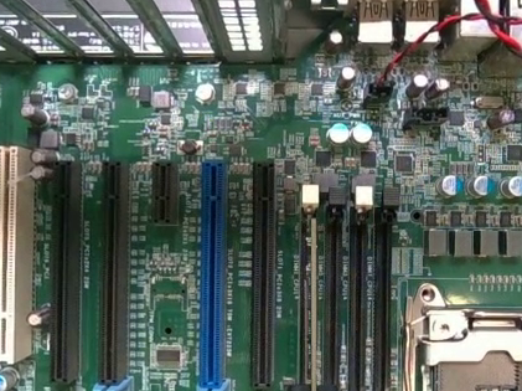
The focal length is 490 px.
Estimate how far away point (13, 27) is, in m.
0.211
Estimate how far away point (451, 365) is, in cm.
20.0
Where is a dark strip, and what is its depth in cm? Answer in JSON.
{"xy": [263, 199], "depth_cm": 19.8}
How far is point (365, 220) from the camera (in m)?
0.197
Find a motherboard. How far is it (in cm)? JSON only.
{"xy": [202, 238], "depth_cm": 19.8}
